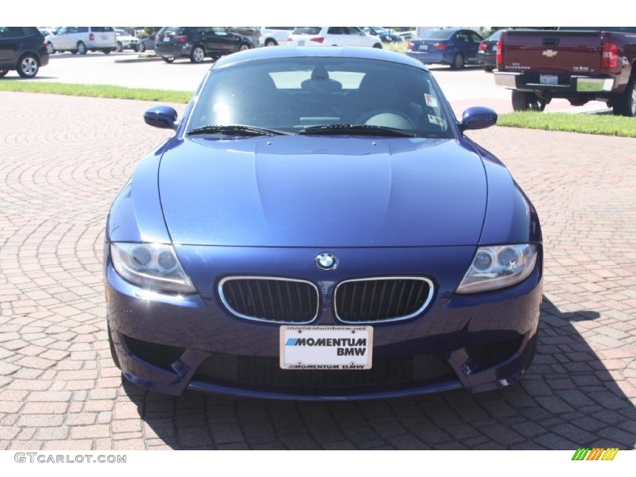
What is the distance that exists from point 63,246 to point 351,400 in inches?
140

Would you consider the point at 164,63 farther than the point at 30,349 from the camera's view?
Yes

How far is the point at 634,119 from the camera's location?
13125 mm

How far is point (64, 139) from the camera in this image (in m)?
11.5

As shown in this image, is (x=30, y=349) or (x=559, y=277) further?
(x=559, y=277)

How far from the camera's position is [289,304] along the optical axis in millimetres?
3141

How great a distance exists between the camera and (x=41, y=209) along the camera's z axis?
23.8 feet

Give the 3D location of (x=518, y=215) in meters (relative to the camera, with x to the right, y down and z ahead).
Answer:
(0.90, -0.10, 3.58)

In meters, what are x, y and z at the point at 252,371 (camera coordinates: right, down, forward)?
(-0.26, 0.54, 3.21)

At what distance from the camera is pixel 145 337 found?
10.6 ft

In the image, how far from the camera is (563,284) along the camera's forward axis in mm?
5344

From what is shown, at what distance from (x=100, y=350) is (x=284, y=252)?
153 cm

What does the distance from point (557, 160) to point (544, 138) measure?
6.36 ft

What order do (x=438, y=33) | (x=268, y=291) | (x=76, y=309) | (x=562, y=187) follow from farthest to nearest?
(x=438, y=33) > (x=562, y=187) > (x=76, y=309) > (x=268, y=291)

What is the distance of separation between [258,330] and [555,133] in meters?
10.1

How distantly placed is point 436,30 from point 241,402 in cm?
2967

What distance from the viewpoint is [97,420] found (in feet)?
11.2

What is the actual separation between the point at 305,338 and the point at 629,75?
1224cm

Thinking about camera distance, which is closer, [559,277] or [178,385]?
[178,385]

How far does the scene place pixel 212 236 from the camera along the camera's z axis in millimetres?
3258

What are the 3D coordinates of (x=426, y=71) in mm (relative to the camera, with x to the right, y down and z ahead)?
(722, -1111, 5332)

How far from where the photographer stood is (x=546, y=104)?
50.0 ft

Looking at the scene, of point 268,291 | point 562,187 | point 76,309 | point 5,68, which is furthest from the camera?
point 5,68
